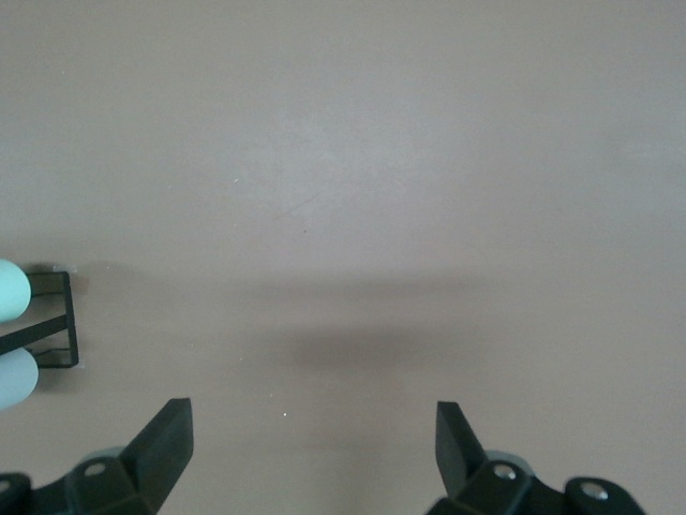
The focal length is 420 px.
Estimate the distance between the camera and the spot at pixel (406, 28). Answer in cm. Number only. Answer: 51.9
Give the depth of the spot at pixel (150, 142) relative to the camera. Answer in cm. Number only. Answer: 53.3
Is the spot at pixel (128, 86) out past 97 centimeters from the camera? (Y/N) Answer: N.
depth of the spot at pixel (295, 193)
Answer in cm. Number only. Answer: 54.3
The spot at pixel (590, 374) closer than 20 centimeters to the lens? (Y/N) Answer: N.
What distance is the spot at pixel (466, 46) from the camera at (cm)? Number only. Answer: 52.2
